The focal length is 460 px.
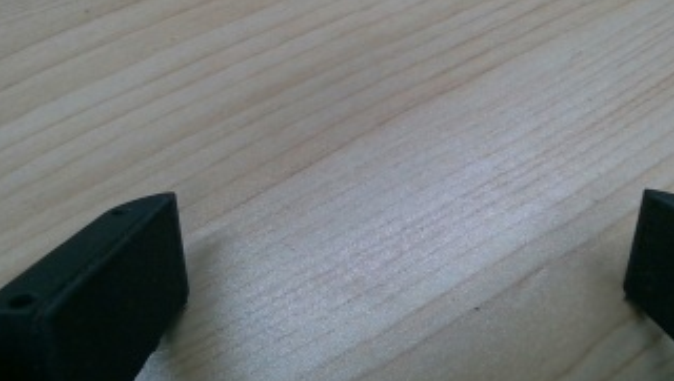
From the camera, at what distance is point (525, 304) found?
123mm

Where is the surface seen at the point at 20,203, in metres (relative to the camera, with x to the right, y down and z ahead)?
(-0.100, 0.004, 0.148)

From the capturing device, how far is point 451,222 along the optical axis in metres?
0.135

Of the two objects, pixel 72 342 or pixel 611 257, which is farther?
pixel 611 257

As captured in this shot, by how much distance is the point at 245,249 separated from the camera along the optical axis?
0.446 ft

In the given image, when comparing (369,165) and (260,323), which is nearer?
(260,323)

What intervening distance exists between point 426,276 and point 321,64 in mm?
86

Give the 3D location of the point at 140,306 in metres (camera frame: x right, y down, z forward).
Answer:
(-0.034, 0.020, 0.081)

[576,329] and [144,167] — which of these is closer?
[576,329]

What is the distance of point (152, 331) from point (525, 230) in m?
0.102

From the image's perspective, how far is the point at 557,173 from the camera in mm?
140

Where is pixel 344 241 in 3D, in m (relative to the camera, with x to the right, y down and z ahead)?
(0.002, 0.015, 0.135)

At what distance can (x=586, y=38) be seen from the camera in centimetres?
16.4

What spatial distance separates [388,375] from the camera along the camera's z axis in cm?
11.7

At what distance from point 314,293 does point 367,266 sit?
0.055 feet

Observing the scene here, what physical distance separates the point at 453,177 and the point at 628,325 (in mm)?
62

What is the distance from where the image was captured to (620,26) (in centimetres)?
16.6

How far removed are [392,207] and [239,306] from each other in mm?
53

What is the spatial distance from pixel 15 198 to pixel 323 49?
113 mm

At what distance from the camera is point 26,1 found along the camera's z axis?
0.192 meters

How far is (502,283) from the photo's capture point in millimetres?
126

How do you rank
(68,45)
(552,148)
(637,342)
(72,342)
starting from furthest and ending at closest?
(68,45) → (552,148) → (637,342) → (72,342)

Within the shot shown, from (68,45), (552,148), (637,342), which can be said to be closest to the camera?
(637,342)
